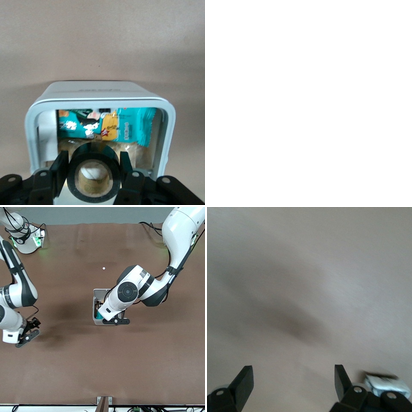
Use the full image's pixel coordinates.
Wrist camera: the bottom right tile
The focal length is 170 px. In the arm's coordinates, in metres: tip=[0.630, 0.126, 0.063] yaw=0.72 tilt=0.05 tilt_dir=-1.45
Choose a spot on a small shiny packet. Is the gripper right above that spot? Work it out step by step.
Small shiny packet: at (386, 384)
Where the gripper would land: (297, 346)
Error right in the picture ≈ 0.116 m
Error up in the picture ≈ -0.046 m
Picture right, in the arm's axes = (cos(yaw), sin(yaw)) = (cos(0.72), sin(0.72)) = (0.752, 0.659)
Picture up, in the arm's axes = (-sin(yaw), cos(yaw)) = (-0.659, 0.752)
Move = error right * picture right + error up * picture up = 0.116 * (0.752, 0.659) + (-0.046) * (-0.659, 0.752) = (0.118, 0.042) m
New position = tip + move = (0.630, 0.126) + (0.118, 0.042) = (0.748, 0.168) m
Length of the move = sqrt(0.118^2 + 0.042^2) = 0.125 m
Lined up (within 0.02 m)? 0.125 >= 0.02, so no
